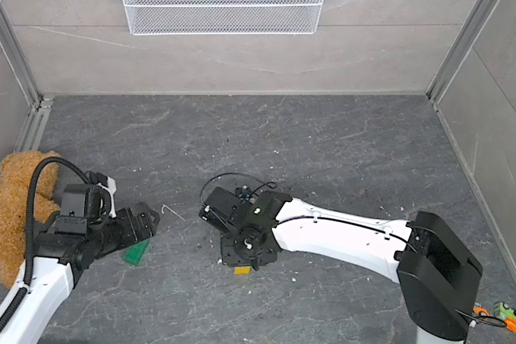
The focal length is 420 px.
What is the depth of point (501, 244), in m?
0.997
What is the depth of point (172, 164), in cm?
108.0
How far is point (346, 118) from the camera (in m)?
1.188
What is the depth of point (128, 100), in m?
1.231
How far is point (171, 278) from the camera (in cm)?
89.2
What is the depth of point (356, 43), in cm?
113.0
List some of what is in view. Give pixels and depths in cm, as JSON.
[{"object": "long green lego brick", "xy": [134, 253], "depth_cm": 90.6}, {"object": "white wire mesh basket", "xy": [156, 3], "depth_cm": 95.6}]
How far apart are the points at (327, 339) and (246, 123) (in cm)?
56.6
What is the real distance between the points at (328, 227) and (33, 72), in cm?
99.2
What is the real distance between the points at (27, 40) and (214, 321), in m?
0.850
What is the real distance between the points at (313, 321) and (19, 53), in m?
0.980
